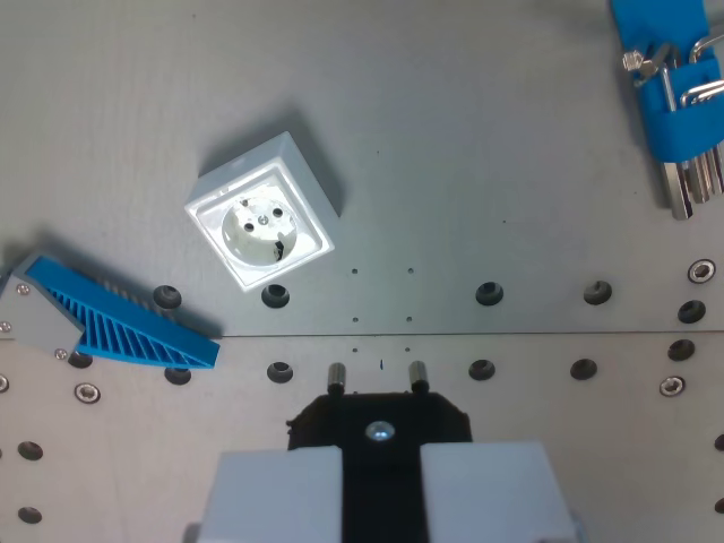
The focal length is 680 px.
Depth of the blue ribbed wedge from the viewer? Give it in m. Tell me briefly.
=> 0.422 metres from the camera.
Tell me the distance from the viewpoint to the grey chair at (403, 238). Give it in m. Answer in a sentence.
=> The camera can't see the grey chair from here.
I'd like the distance from the camera to the white square socket. Give it in m. Tell me briefly.
=> About 0.391 metres from the camera.
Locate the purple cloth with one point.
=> This photo doesn't show any purple cloth.
how far apart the metal plate at (475, 170) and the spot at pixel (36, 199)
Give it in m. Tell me briefly.
=> roughly 0.262 metres
